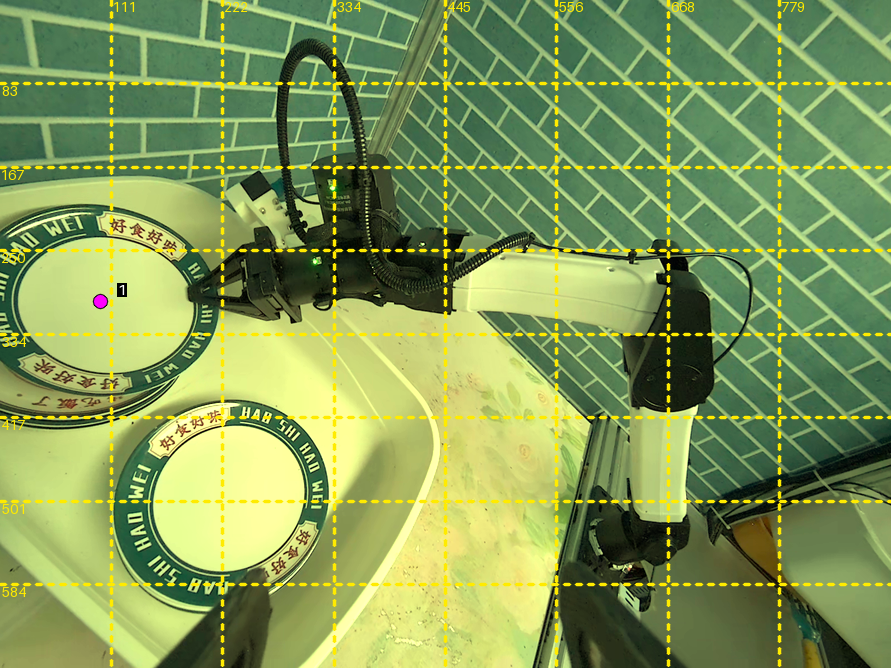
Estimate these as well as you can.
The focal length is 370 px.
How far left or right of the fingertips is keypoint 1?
left by 11.7 inches
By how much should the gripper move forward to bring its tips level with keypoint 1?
~11.5 inches
